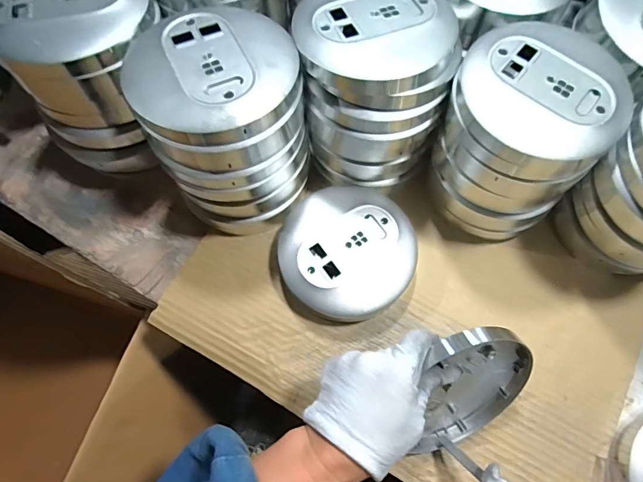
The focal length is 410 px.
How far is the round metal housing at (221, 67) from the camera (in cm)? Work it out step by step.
Opposite edges: (120, 73), (299, 73)
Physical size ≈ 14.4 cm
Size in the image = 299 - 120 = 179 px
Distance from the camera = focal length · physical size / size in the image = 410 · 14.4 / 179 = 33.0 cm
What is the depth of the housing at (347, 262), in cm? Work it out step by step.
Opposite edges: (276, 254), (418, 254)
Physical size ≈ 14.5 cm
Size in the image = 418 - 276 = 142 px
Distance from the camera = focal length · physical size / size in the image = 410 · 14.5 / 142 = 41.9 cm
